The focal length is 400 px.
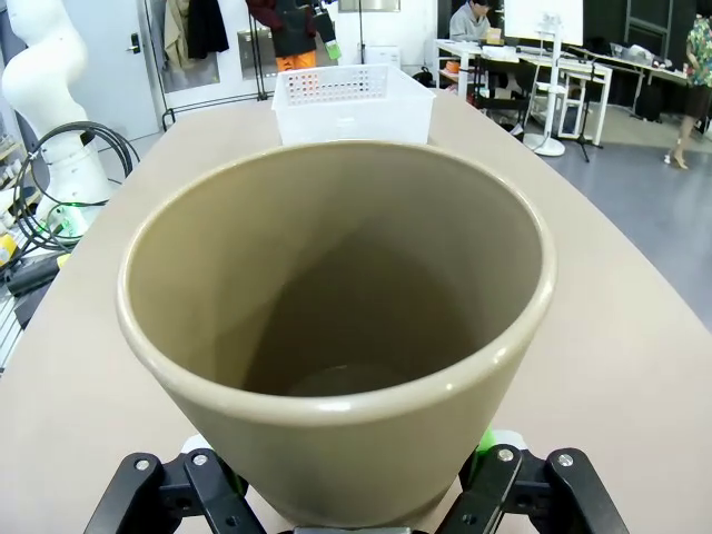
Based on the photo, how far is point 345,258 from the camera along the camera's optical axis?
14.0cm

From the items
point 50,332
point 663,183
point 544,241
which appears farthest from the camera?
point 663,183

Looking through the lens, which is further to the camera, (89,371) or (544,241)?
(89,371)

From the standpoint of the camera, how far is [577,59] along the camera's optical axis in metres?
2.613

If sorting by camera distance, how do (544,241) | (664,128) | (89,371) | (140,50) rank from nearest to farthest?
(544,241), (89,371), (140,50), (664,128)

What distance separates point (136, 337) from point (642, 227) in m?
2.520

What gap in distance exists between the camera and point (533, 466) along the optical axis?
9.6 cm

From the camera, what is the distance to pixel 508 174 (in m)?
0.462

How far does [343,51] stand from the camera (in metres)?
3.376

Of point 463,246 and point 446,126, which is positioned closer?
point 463,246

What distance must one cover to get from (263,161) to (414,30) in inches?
157.30

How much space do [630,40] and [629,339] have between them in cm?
502.5

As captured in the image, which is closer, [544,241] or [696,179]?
[544,241]

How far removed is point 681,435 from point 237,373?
26.6 centimetres

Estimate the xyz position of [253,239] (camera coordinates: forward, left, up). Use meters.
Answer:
(0.124, 0.033, 0.013)

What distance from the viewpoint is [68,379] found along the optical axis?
0.242 m

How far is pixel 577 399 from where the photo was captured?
0.219 meters

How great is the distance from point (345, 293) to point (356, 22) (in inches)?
152.65

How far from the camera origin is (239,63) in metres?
3.309

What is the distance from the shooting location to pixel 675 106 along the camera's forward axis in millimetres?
3604

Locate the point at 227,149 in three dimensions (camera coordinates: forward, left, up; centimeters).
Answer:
(56.9, 19.6, 19.7)

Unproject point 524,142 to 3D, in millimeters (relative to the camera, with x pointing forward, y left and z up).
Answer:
(2647, -1225, 996)

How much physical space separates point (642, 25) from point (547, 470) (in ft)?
17.551
